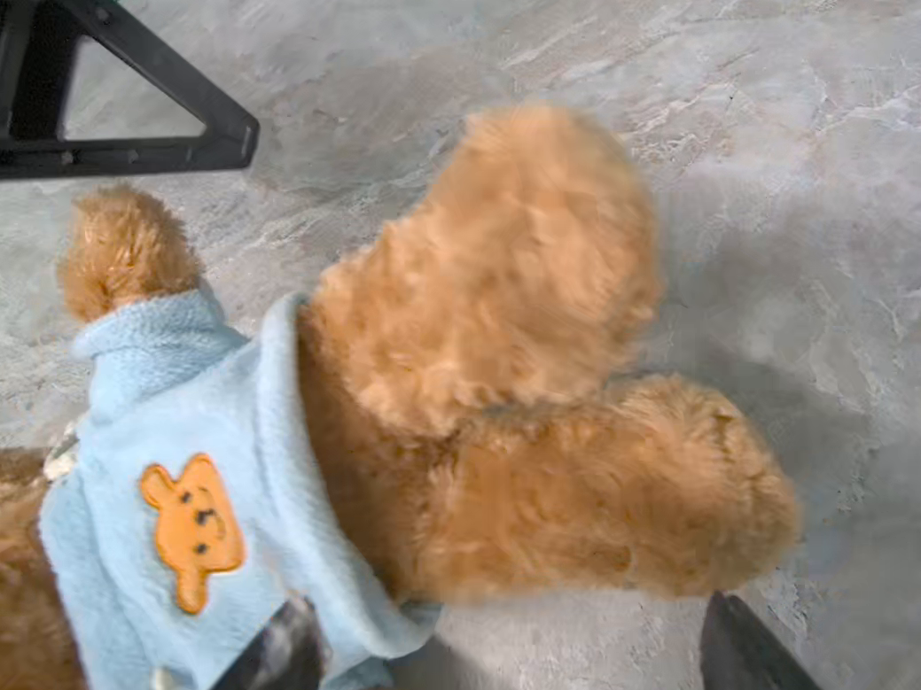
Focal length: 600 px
Question: In image terms, which way, left or right, should the gripper shift to go from the teddy bear at [396, 458] over to the bare leg at [585, 484]?
Answer: right

Question: Using pixel coordinates with the origin at the top-left corner, does the teddy bear at [396, 458] have a larger x value than the bare leg at [585, 484]?
Answer: no

